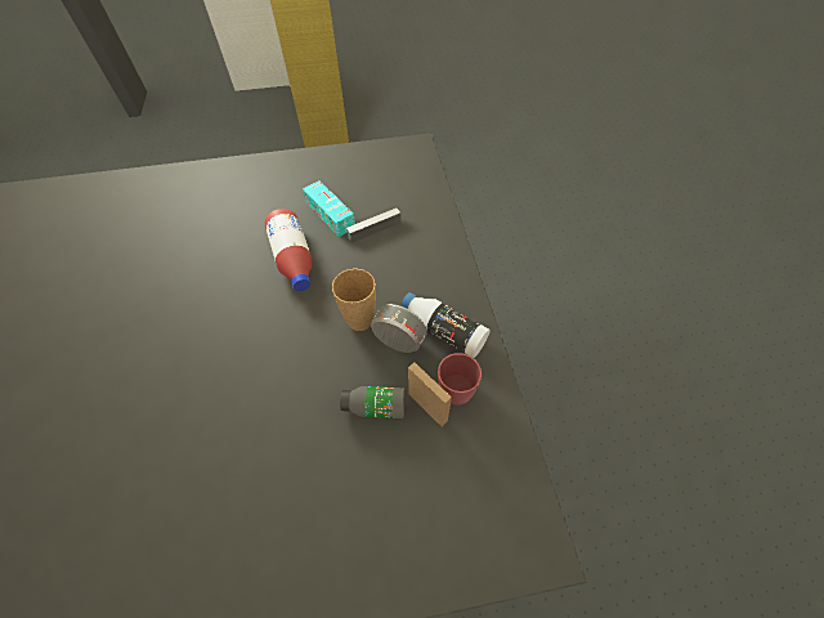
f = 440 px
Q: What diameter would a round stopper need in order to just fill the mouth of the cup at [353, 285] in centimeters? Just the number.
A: 6.3
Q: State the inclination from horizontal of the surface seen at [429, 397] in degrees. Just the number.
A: 89
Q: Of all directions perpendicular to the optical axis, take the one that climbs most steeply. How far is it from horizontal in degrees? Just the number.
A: 34
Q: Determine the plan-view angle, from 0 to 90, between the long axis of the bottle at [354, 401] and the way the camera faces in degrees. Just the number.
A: 87
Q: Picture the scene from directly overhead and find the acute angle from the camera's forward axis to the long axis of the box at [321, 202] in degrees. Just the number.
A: 38
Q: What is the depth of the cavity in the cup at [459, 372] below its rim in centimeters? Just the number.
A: 5.6
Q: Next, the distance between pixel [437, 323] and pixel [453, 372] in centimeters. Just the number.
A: 8.1
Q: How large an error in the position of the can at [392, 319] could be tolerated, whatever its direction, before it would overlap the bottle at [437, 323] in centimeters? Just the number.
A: 1.1
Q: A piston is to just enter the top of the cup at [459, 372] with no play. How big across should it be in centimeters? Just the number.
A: 5.8
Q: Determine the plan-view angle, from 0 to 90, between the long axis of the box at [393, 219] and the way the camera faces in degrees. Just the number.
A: 61
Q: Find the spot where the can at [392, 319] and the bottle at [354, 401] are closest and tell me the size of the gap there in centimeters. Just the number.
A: 6.4
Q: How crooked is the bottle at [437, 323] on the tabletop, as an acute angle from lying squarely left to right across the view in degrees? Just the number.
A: 35
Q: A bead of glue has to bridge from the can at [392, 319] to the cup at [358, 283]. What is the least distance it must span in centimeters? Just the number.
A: 0.8
